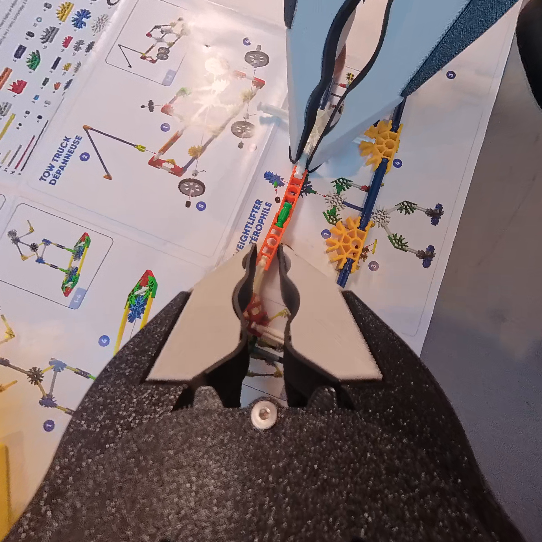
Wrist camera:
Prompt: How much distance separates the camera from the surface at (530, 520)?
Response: 13.5 cm.

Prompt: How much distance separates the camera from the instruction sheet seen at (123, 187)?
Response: 15.8 cm.

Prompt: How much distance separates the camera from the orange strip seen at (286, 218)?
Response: 15.1 cm.

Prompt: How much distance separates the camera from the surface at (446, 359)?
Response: 14.7 cm.

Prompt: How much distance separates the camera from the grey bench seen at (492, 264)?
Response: 15.5 cm.

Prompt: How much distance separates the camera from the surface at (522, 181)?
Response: 16.3 cm.

